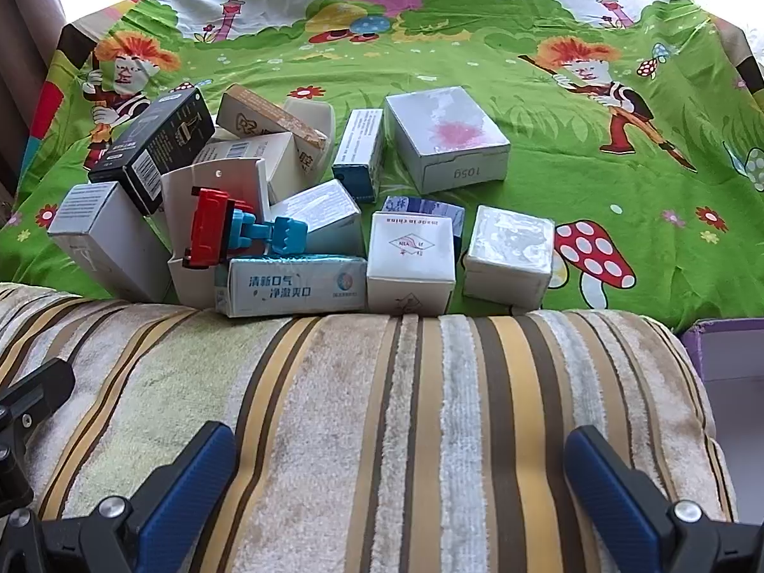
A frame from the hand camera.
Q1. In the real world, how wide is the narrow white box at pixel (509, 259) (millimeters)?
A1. 42 mm

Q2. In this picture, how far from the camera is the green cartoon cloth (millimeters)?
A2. 306 mm

